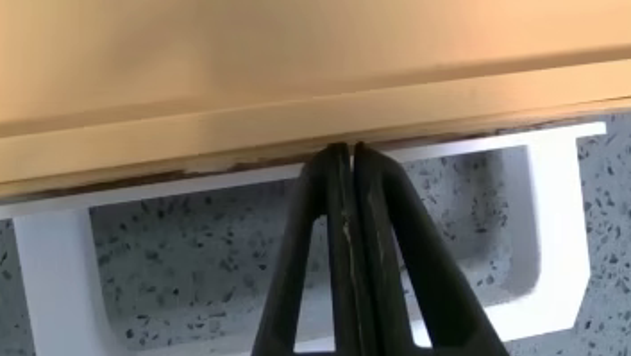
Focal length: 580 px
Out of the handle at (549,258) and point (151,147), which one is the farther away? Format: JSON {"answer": "handle at (549,258)"}
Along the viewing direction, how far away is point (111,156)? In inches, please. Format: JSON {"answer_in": 4.1}
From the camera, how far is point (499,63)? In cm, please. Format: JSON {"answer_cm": 12.0}
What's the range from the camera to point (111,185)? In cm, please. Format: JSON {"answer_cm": 11.8}
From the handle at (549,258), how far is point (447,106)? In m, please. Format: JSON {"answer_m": 0.067}
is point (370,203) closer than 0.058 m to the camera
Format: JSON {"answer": false}
